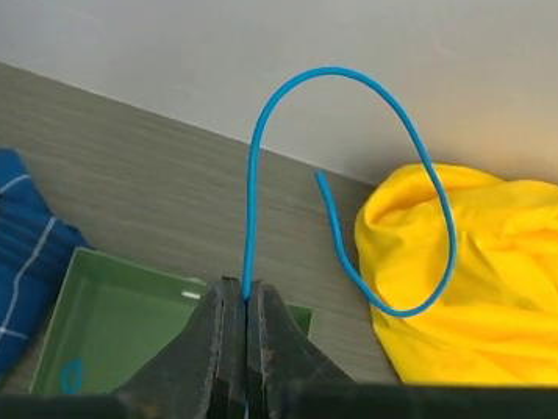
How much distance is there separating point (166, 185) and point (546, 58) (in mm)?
317

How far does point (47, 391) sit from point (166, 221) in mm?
168

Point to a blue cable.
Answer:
(258, 141)

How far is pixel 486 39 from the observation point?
16.25 inches

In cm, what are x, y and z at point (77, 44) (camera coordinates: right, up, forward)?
(-16.9, 13.8, 51.0)

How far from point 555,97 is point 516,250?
4.44 inches

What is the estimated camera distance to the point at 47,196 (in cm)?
51.2

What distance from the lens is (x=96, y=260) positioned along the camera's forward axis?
45.1 cm

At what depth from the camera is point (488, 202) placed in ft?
1.509

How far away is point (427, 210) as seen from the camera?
47.0 cm

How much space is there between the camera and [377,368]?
0.527m

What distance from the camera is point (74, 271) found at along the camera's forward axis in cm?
44.9

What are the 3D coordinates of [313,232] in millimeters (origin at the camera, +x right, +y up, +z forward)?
(31, -21, 564)

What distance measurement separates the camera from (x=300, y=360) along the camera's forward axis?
92 mm

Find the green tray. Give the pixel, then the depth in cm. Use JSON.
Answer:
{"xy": [93, 313], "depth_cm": 48.2}

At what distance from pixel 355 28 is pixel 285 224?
7.69 inches

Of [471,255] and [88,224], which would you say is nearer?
[471,255]

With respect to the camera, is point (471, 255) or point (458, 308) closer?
point (471, 255)

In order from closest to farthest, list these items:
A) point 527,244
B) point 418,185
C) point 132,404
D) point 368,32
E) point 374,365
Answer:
point 132,404 → point 368,32 → point 527,244 → point 418,185 → point 374,365
